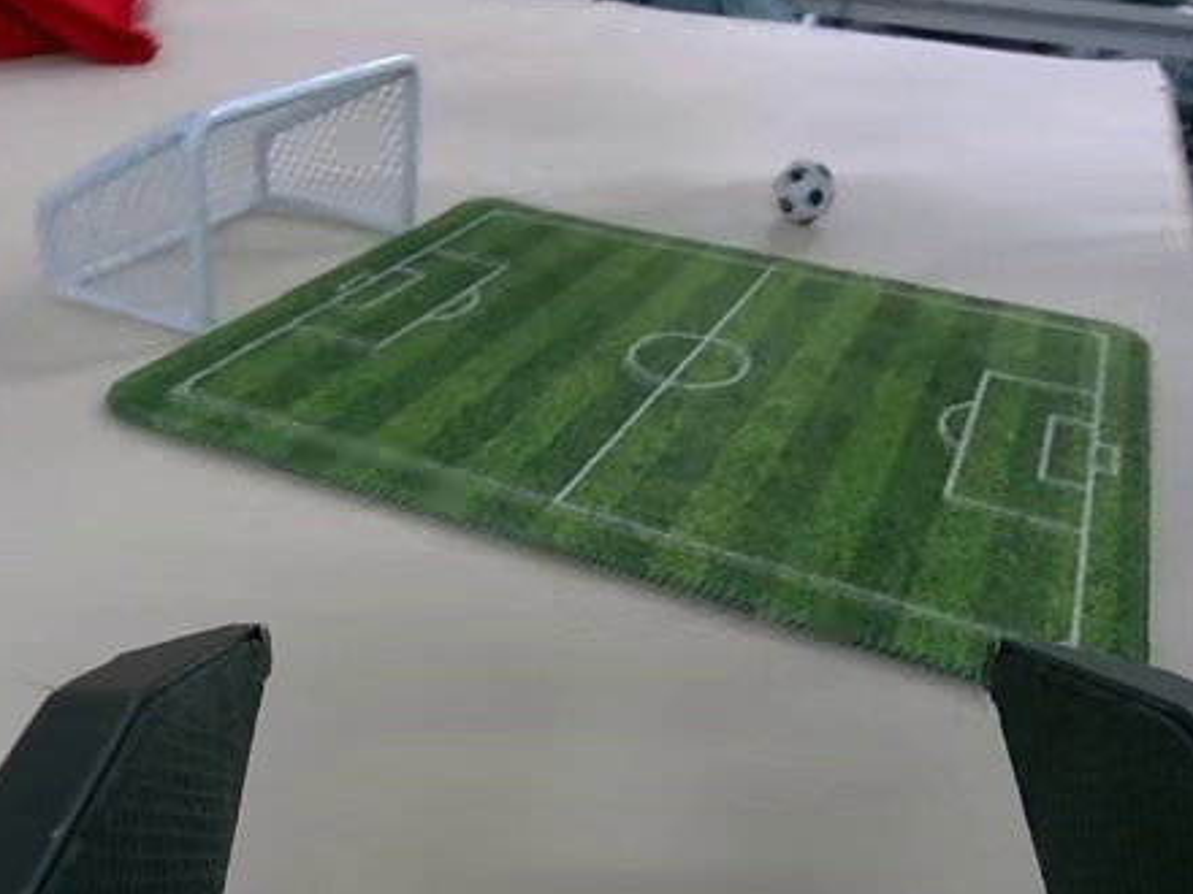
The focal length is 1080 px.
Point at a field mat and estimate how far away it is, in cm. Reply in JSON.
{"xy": [690, 396], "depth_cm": 27.2}
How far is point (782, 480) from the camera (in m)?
0.240
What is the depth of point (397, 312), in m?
0.310
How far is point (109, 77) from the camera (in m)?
0.561
